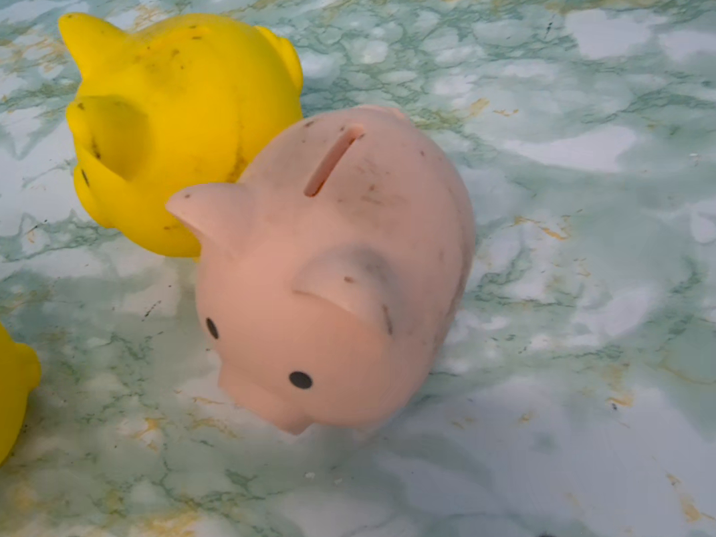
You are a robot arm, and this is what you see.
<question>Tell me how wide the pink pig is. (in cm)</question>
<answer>9.9</answer>
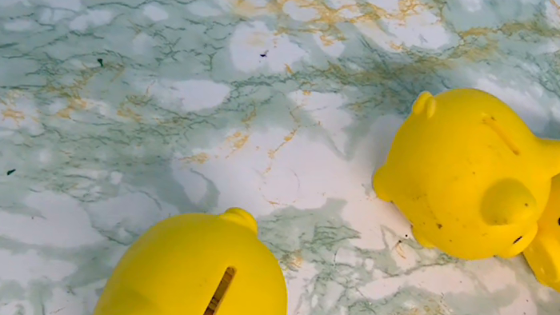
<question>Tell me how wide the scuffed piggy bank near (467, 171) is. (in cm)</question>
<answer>10.1</answer>
